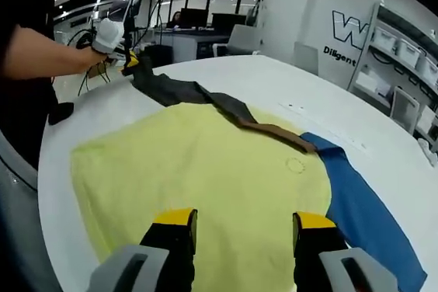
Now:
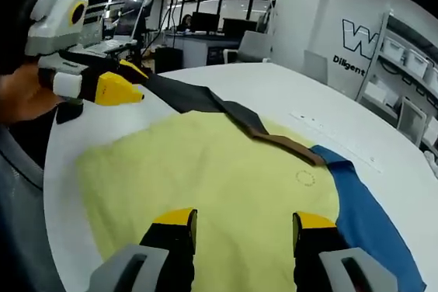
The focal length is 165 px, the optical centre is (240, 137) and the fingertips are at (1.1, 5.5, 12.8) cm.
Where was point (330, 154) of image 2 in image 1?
[320, 141]
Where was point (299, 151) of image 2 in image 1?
[289, 138]
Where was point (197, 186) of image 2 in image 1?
[188, 178]
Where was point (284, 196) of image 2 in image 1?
[274, 184]
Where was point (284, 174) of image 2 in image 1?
[274, 162]
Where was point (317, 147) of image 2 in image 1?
[307, 134]
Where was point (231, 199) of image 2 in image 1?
[221, 190]
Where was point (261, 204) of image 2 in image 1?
[251, 193]
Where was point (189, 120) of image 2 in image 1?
[179, 112]
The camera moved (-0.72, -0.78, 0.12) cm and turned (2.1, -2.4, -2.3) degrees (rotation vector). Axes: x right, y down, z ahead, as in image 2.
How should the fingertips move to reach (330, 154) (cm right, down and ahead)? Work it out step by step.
Match in image 1: (320, 141)
Lens distortion: too large to triangulate
Estimated depth ≈ 27.2 cm
Right of the camera ≈ 16.6 cm
Down from the camera ≈ 3.1 cm
From the fingertips = (right, down, depth) - fingertips = (16.6, 3.1, 27.2) - (1.1, 5.5, 12.8) = (15.5, -2.4, 14.4) cm
Between the fingers? no
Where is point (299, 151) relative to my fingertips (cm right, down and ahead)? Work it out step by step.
Match in image 1: (289, 138)
Lens distortion: small
Without the rotation = (289, 138) rotated by (-2.1, 2.4, 2.3) degrees = (296, 146)
Shift in y = 146 - 151 = -5 px, too small to triangulate
Estimated depth ≈ 27.9 cm
Right of the camera ≈ 10.4 cm
Down from the camera ≈ 2.3 cm
From the fingertips = (right, down, depth) - fingertips = (10.4, 2.3, 27.9) - (1.1, 5.5, 12.8) = (9.3, -3.2, 15.1) cm
Between the fingers? no
